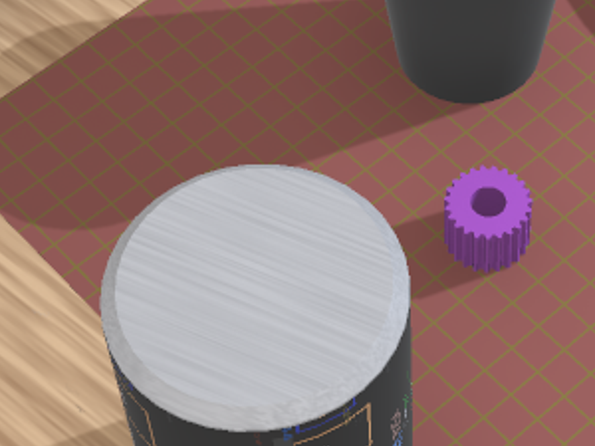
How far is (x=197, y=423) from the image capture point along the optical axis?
0.47 m

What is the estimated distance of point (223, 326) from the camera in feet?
1.56

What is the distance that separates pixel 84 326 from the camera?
1.991 ft

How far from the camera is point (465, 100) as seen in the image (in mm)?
641

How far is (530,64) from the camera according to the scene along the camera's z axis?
0.64 m

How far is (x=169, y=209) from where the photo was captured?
1.625 ft

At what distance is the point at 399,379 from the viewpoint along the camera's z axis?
19.36 inches
